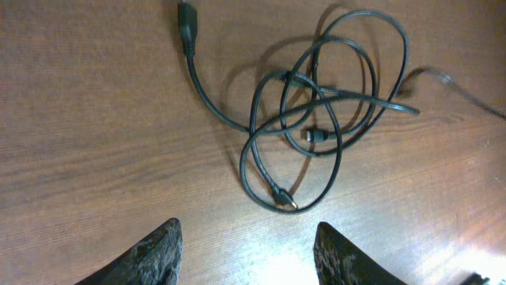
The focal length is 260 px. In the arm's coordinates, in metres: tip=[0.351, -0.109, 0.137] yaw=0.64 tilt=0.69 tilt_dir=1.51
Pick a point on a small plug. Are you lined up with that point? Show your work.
Small plug: pixel (186, 12)
Going straight down, the gripper lands at: (172, 188)
Error right in the picture ≈ 0.004 m
Error up in the picture ≈ 0.155 m
Picture right, in the arm's axes = (cos(yaw), sin(yaw)) = (cos(0.64), sin(0.64)) = (0.802, 0.597)
Picture up, in the arm's axes = (-sin(yaw), cos(yaw)) = (-0.597, 0.802)
Move = error right × picture right + error up × picture up = 0.004 × (0.802, 0.597) + 0.155 × (-0.597, 0.802) = (-0.089, 0.127) m
Target = tip + move = (0.351, -0.109) + (-0.089, 0.127) = (0.262, 0.018) m
Distance to move = √((-0.089)² + 0.127²) = 0.155 m
Lined up (within 0.02 m)? 0.155 ≥ 0.02, so no
